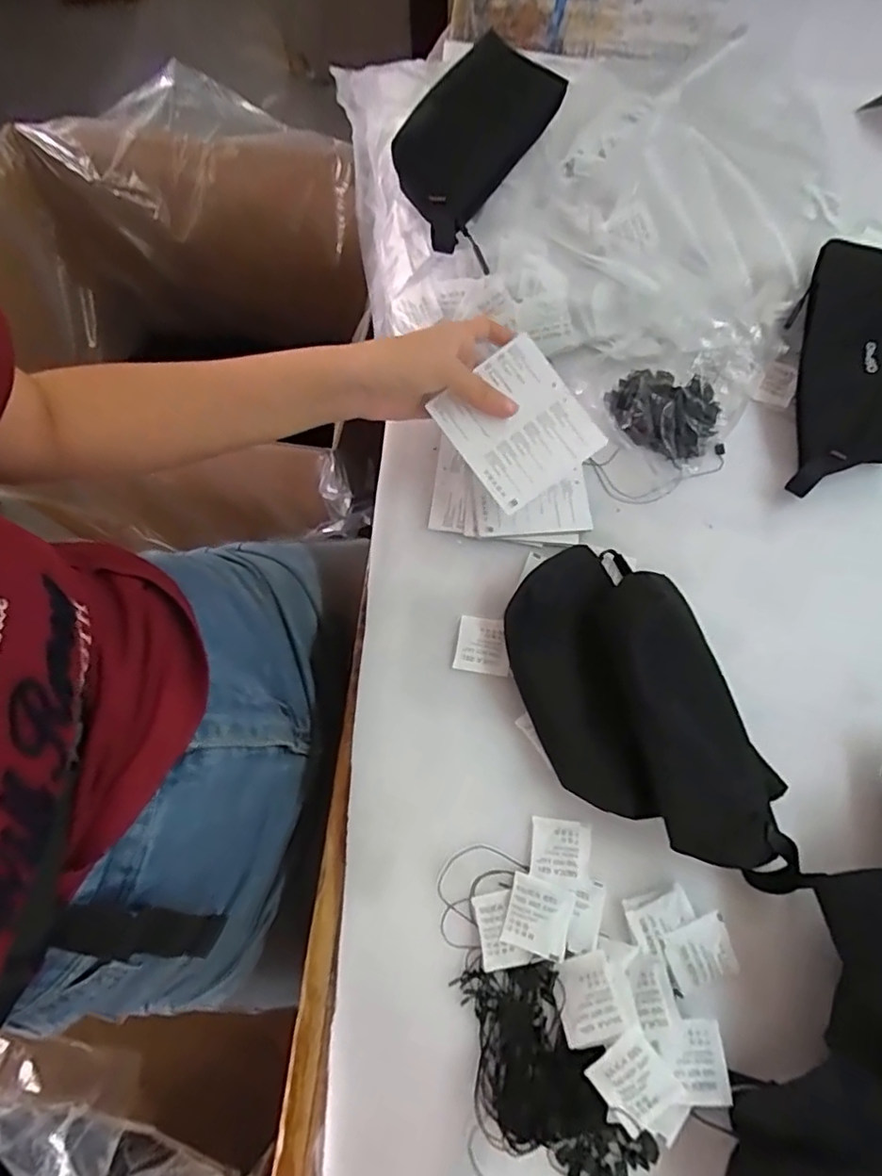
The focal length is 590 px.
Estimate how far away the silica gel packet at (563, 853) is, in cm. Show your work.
Edges: (562, 820), (562, 882)
Real span ≈ 4.1 cm
Span in pixels = 882 - 820 = 62 px
Depth = focal length × real span / span in pixels = 590 × 4.1 / 62 = 39.0 cm
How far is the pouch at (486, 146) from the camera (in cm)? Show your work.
Edges: (521, 53), (433, 250)
Real span ≈ 18.1 cm
Span in pixels = √((521 - 433)² + (250 - 53)²) = 216 px
Depth = focal length × real span / span in pixels = 590 × 18.1 / 216 = 49.4 cm
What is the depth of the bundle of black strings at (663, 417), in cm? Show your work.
Edges: (609, 412), (720, 412)
Real span ≈ 9.2 cm
Span in pixels = 720 - 609 = 111 px
Depth = focal length × real span / span in pixels = 590 × 9.2 / 111 = 48.9 cm
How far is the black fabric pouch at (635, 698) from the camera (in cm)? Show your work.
Edges: (575, 546), (760, 890)
Real span ≈ 25.7 cm
Span in pixels = √((760 - 575)² + (890 - 546)²) = 391 px
Depth = focal length × real span / span in pixels = 590 × 25.7 / 391 = 38.8 cm
